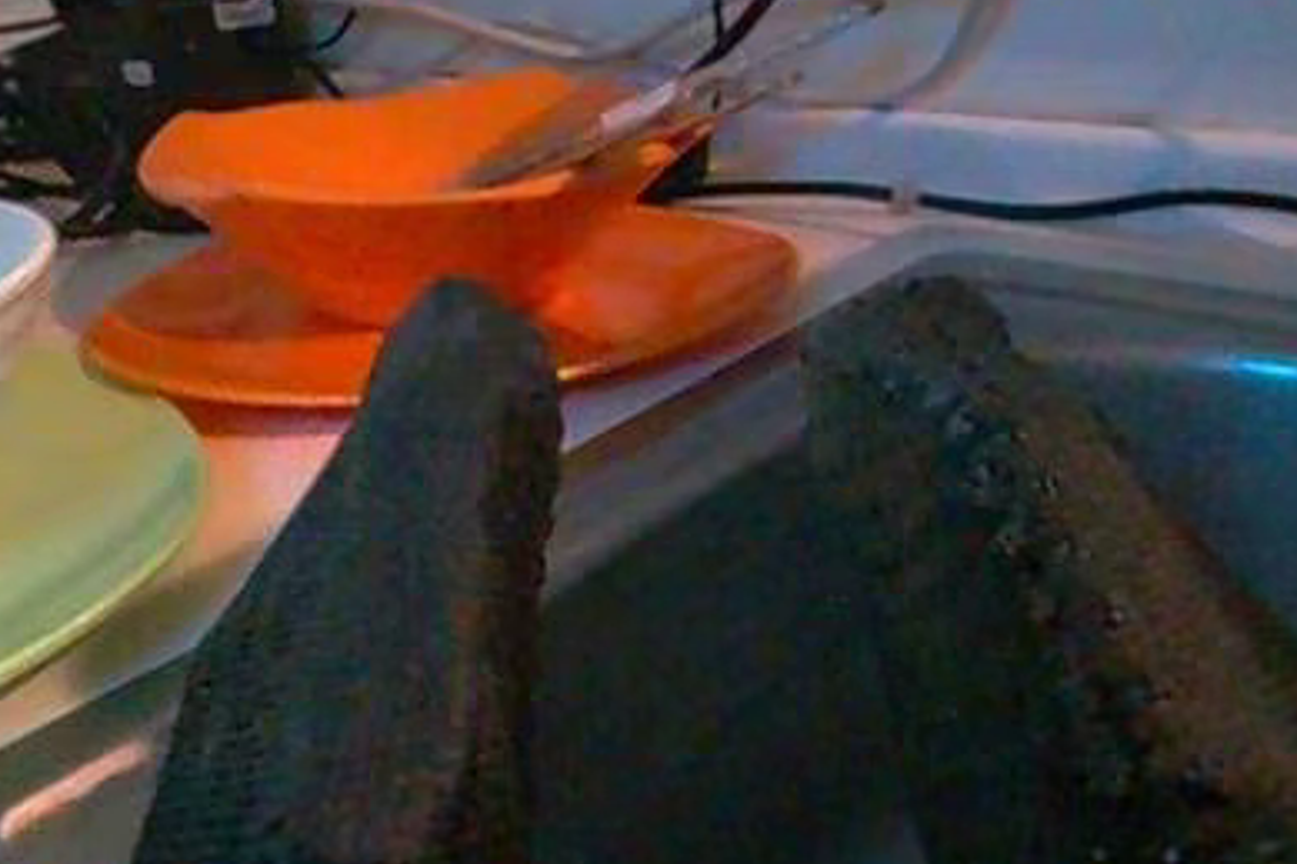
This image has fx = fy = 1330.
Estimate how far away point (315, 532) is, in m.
0.071
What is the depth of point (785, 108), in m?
0.567
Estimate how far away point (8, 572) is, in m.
0.291
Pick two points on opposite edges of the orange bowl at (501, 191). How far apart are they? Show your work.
Actual size ≈ 13.5 cm
Endpoints: (214, 228), (658, 171)
Apparent size = √((658 - 214)² + (228 - 171)²) = 448 px
